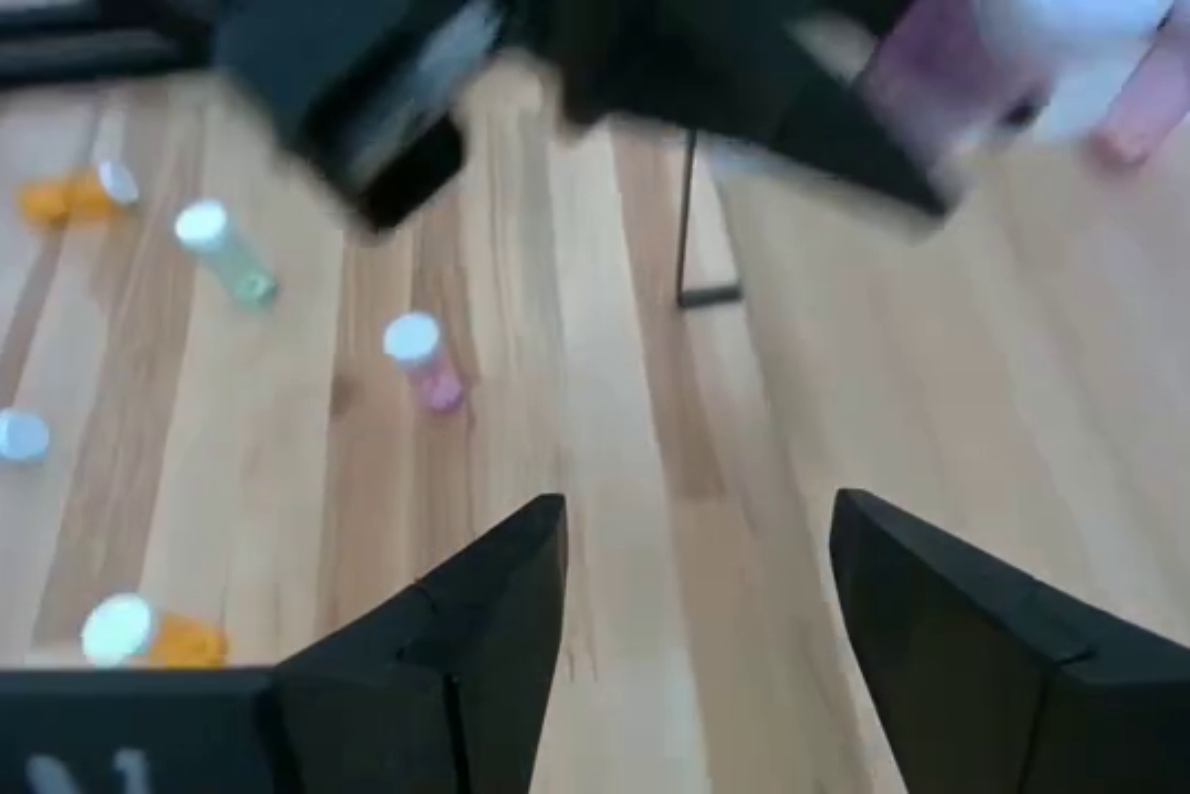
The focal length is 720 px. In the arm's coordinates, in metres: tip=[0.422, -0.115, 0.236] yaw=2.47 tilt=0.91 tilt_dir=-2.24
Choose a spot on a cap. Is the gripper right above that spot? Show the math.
Cap: at (18, 430)
Where the gripper would land: (667, 728)
Offset right in the image ≈ -0.332 m
Offset up in the image ≈ 0.138 m
Image right, in the arm's axes = (cos(yaw), sin(yaw)) = (cos(2.47), sin(2.47)) = (-0.783, 0.622)
Image up, in the arm's axes = (-sin(yaw), cos(yaw)) = (-0.622, -0.783)
Move = offset right × image right + offset up × image up = -0.332 × (-0.783, 0.622) + 0.138 × (-0.622, -0.783) = (0.174, -0.315) m
Target = tip + move = (0.422, -0.115) + (0.174, -0.315) = (0.596, -0.430) m
Distance to move = √(0.174² + (-0.315)²) = 0.360 m
Lined up (within 0.02 m)? 0.360 ≥ 0.02, so no
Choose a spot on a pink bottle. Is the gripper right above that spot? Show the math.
Pink bottle: at (416, 352)
Where the gripper would land: (667, 728)
Offset right in the image ≈ -0.114 m
Offset up in the image ≈ 0.152 m
Image right, in the arm's axes = (cos(yaw), sin(yaw)) = (cos(2.47), sin(2.47)) = (-0.783, 0.622)
Image up, in the arm's axes = (-sin(yaw), cos(yaw)) = (-0.622, -0.783)
Move = offset right × image right + offset up × image up = -0.114 × (-0.783, 0.622) + 0.152 × (-0.622, -0.783) = (-0.005, -0.190) m
Target = tip + move = (0.422, -0.115) + (-0.005, -0.190) = (0.417, -0.305) m
Distance to move = √((-0.005)² + (-0.190)²) = 0.190 m
Lined up (within 0.02 m)? 0.190 ≥ 0.02, so no
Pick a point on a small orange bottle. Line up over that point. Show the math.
Small orange bottle: at (131, 631)
Where the gripper would land: (667, 728)
Offset right in the image ≈ -0.210 m
Offset up in the image ≈ 0.028 m
Image right, in the arm's axes = (cos(yaw), sin(yaw)) = (cos(2.47), sin(2.47)) = (-0.783, 0.622)
Image up, in the arm's axes = (-sin(yaw), cos(yaw)) = (-0.622, -0.783)
Move = offset right × image right + offset up × image up = -0.210 × (-0.783, 0.622) + 0.028 × (-0.622, -0.783) = (0.147, -0.153) m
Target = tip + move = (0.422, -0.115) + (0.147, -0.153) = (0.569, -0.268) m
Distance to move = √(0.147² + (-0.153)²) = 0.212 m
Already lined up (within 0.02 m)? 0.212 ≥ 0.02, so no
